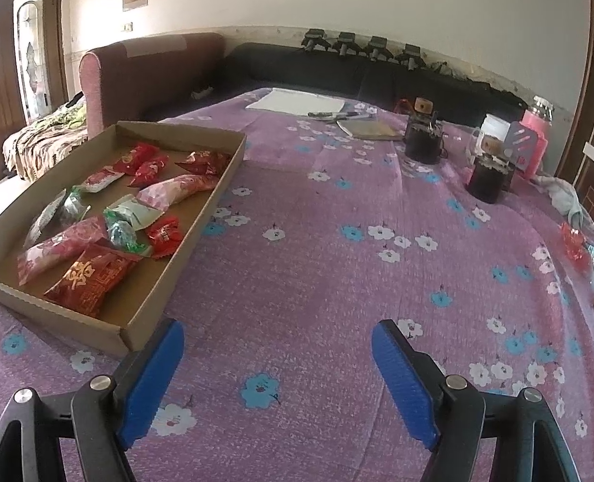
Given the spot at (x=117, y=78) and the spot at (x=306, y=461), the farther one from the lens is the spot at (x=117, y=78).
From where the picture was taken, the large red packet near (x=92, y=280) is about seventeen centimetres away.
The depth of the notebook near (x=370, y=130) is fifty-three centimetres.
